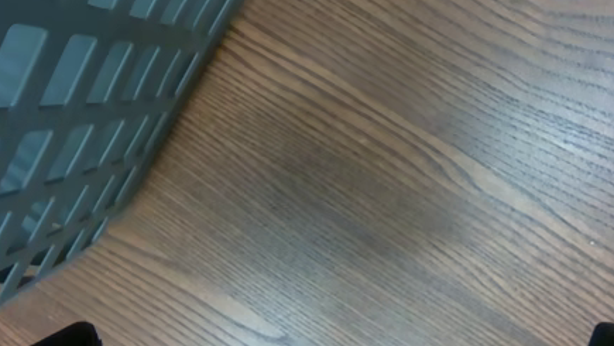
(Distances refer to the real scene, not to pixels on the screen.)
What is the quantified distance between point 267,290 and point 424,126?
0.15 metres

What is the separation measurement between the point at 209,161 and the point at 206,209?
32 millimetres

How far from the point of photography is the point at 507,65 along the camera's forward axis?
0.829 feet

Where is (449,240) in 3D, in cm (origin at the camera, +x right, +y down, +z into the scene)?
(8.7, 4.1, 27.3)

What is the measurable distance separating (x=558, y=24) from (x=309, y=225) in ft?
0.60

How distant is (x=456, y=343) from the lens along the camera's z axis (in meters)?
0.28

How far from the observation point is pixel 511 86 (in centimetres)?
25.4

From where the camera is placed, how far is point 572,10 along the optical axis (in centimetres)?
24.1

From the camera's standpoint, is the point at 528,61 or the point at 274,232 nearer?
the point at 528,61

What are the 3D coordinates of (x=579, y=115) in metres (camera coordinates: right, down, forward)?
(0.153, -0.033, 0.247)

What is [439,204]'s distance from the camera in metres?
0.27

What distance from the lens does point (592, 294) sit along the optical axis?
0.844ft

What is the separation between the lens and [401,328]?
11.31 inches

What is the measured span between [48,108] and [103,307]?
0.672ft

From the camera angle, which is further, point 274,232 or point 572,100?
point 274,232

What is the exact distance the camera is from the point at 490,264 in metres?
0.27

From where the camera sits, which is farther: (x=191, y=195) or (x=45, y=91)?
(x=191, y=195)
